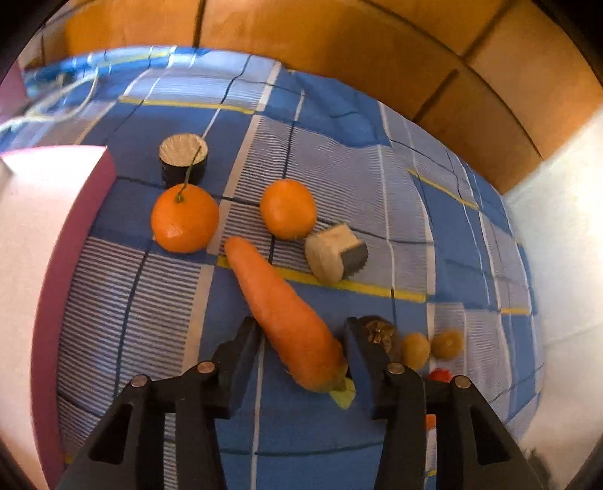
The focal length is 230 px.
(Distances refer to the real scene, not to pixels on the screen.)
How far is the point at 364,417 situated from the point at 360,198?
0.546 ft

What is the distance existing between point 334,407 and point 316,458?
0.035 metres

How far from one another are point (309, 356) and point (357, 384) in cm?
2.7

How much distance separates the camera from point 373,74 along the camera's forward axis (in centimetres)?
25.2

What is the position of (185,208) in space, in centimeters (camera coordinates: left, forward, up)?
(5.8, 10.6, 2.8)

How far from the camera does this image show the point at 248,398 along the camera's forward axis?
0.104 m

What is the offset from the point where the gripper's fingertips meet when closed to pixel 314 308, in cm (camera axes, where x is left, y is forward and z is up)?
(-0.9, 0.7, 0.7)

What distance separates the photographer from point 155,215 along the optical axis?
0.105 metres

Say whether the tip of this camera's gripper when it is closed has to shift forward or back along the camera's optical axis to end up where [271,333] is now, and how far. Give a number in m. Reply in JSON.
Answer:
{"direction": "back", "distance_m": 0.023}

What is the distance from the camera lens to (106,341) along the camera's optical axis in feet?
0.289

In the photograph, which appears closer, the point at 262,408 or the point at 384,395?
the point at 384,395

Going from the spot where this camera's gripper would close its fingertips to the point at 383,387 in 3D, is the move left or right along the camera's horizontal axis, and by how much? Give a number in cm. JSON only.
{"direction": "right", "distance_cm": 2.9}

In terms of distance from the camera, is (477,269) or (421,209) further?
(477,269)

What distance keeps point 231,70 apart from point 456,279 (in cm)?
34.5

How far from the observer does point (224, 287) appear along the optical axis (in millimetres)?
126

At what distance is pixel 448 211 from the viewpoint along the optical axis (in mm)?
235

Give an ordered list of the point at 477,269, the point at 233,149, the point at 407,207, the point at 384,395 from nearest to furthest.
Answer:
1. the point at 384,395
2. the point at 233,149
3. the point at 407,207
4. the point at 477,269

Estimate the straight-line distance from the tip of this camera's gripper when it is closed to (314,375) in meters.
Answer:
0.037

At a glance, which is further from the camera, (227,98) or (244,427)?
(227,98)

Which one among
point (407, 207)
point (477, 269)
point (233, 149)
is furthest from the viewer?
point (477, 269)

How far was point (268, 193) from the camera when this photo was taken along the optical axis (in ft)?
0.441

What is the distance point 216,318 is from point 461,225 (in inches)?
11.19

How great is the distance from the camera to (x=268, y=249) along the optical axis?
0.144 metres

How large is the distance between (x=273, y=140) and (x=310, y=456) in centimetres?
23.5

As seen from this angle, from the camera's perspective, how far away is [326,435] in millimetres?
105

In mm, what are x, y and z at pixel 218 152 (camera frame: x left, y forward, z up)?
(65, 162, 88)

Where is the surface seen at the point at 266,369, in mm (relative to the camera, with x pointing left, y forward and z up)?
(17, 114, -58)
